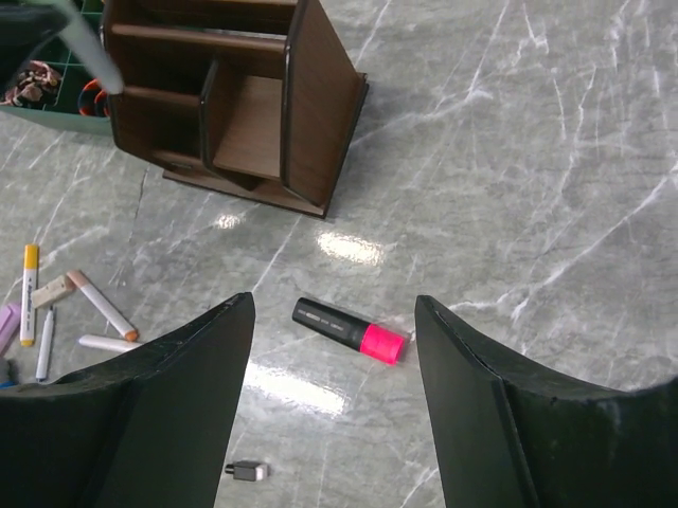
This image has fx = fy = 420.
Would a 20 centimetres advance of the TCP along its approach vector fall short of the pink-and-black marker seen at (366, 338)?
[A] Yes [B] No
[B] No
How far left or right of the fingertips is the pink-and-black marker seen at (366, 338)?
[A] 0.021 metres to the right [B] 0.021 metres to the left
[A] 0.021 metres to the right
